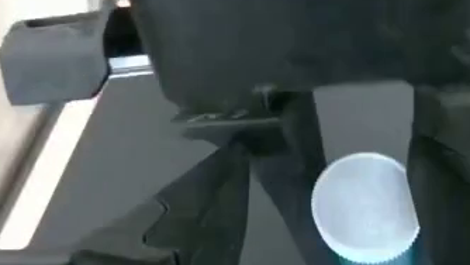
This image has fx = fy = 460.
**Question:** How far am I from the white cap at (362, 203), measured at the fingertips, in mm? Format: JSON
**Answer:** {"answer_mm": 14}

